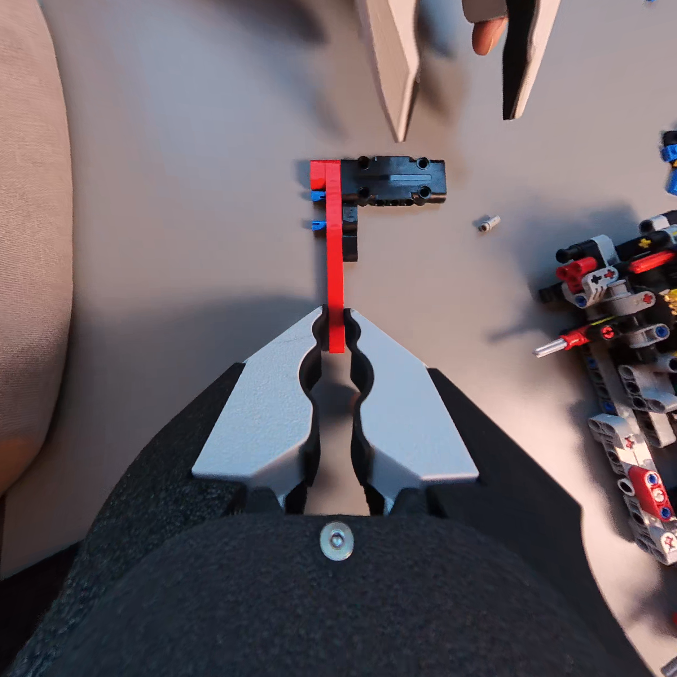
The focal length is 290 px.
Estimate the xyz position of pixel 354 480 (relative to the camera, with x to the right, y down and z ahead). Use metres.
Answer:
(0.008, 0.073, 0.151)

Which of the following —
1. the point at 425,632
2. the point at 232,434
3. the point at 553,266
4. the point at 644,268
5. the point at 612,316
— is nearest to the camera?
the point at 425,632

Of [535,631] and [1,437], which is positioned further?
[1,437]

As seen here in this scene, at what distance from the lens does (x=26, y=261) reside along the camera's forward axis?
12.6cm

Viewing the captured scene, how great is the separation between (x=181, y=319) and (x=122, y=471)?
0.081 meters

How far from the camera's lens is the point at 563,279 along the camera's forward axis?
150 millimetres

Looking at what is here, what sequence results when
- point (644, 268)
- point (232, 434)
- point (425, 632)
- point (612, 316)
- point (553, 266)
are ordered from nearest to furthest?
point (425, 632) → point (232, 434) → point (644, 268) → point (612, 316) → point (553, 266)

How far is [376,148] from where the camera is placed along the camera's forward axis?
163 millimetres

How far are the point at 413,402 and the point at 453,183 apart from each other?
0.459 ft

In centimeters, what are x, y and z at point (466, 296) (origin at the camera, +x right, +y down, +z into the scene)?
(7.0, -2.3, 16.0)

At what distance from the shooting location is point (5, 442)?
123 mm

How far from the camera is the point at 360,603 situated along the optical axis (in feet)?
0.141

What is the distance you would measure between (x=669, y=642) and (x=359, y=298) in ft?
0.788

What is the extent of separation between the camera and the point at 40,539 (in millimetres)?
142

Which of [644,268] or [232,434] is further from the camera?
[644,268]

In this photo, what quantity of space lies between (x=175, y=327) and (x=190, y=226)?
5.5cm

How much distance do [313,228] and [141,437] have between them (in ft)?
0.454

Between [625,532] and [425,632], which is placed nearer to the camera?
[425,632]

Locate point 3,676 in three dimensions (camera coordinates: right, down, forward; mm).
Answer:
(-135, 136, 118)

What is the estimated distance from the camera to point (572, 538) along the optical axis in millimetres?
54

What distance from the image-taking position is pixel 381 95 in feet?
0.414

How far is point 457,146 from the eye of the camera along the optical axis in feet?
0.540

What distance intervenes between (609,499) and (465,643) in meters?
0.178
